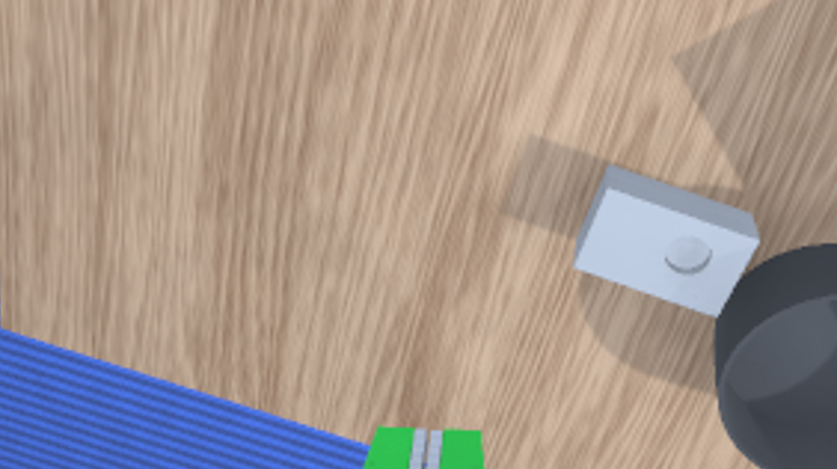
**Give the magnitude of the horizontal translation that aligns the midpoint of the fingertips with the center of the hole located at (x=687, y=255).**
78 millimetres

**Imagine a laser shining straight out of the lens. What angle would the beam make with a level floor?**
58 degrees

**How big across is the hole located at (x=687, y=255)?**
18 millimetres

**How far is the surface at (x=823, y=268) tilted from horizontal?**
86 degrees

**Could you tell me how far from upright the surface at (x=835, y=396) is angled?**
90 degrees

